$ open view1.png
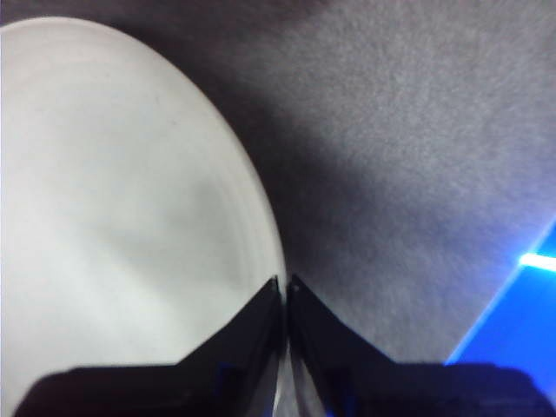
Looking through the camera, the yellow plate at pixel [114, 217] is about 18.0 centimetres away.
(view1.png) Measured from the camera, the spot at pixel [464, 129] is 15.6 centimetres away.
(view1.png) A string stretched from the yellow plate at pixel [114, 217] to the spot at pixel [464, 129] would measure 15.4 centimetres.
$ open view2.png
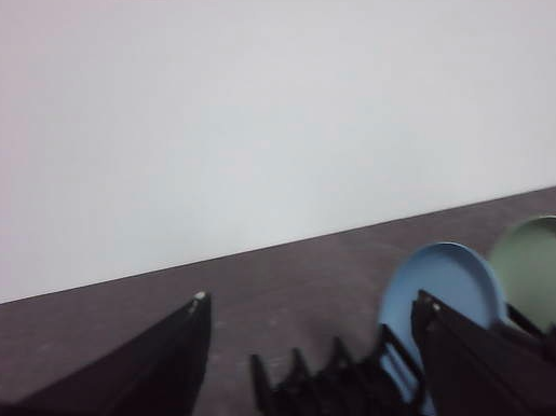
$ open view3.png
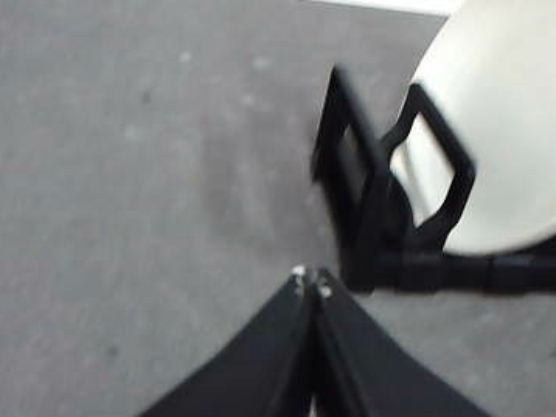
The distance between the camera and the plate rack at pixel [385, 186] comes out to 34.3 centimetres.
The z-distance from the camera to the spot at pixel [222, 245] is 39.0 centimetres.
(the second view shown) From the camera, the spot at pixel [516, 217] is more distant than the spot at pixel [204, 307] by 83.6 centimetres.
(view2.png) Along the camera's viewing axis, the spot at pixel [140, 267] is 90.5 centimetres out.
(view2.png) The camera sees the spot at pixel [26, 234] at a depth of 82.4 centimetres.
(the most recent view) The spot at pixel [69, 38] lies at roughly 58.1 centimetres from the camera.
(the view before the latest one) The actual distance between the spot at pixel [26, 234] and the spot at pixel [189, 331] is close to 80.8 centimetres.
